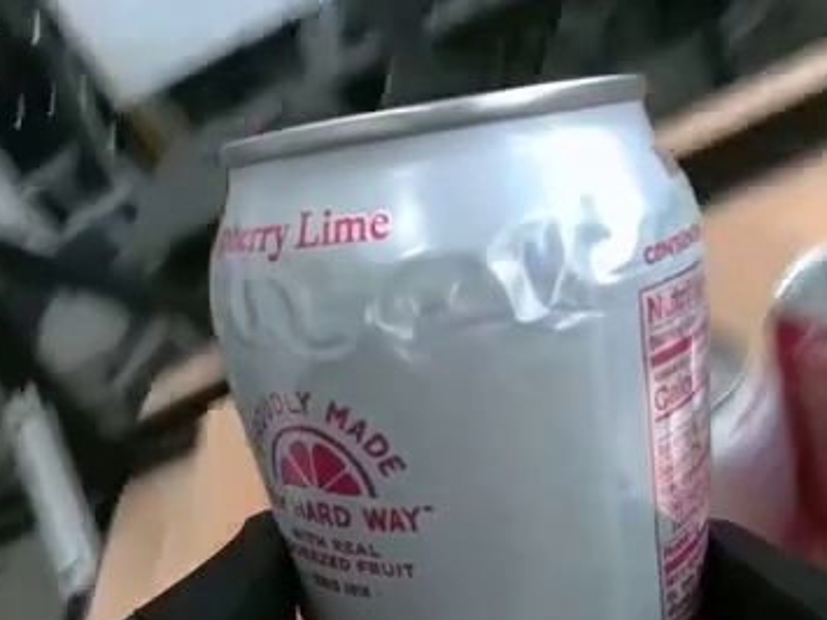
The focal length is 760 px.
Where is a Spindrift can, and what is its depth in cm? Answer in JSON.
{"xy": [460, 290], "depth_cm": 7.0}
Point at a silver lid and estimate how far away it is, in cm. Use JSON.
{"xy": [397, 120], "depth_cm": 7.3}
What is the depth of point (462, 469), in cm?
7.5
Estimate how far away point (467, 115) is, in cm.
7.2
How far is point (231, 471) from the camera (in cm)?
56.8
